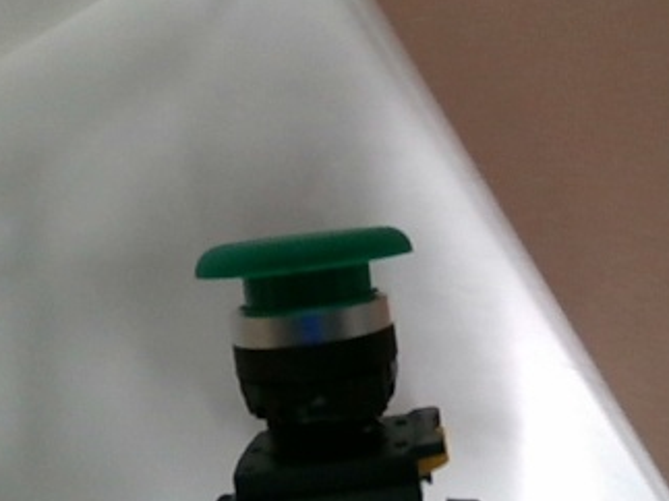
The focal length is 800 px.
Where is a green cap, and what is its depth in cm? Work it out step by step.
Position in the image: (307, 272)
Endpoints: (300, 234), (309, 310)
Span in pixels = √((309 − 300)² + (310 − 234)²) = 77 px
Physical span ≈ 1.3 cm
Depth = focal length × physical span / span in pixels = 800 × 1.3 / 77 = 13.5 cm
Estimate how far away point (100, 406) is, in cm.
20.8
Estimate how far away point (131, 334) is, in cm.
20.8
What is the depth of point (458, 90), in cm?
21.9
